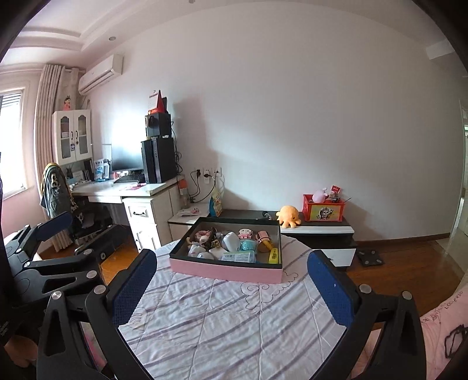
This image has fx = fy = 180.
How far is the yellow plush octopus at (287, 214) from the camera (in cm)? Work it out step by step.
Real size: about 17.0 cm
Opposite edges: (285, 205), (291, 227)
Size in pixels = sqrt((291 - 285)^2 + (227 - 205)^2) = 23 px
Distance from the camera = focal length * real size / size in pixels = 180 * 17.0 / 23 = 133.0 cm
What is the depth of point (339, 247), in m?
1.166
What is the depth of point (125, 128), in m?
1.679
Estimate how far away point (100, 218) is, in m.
1.557
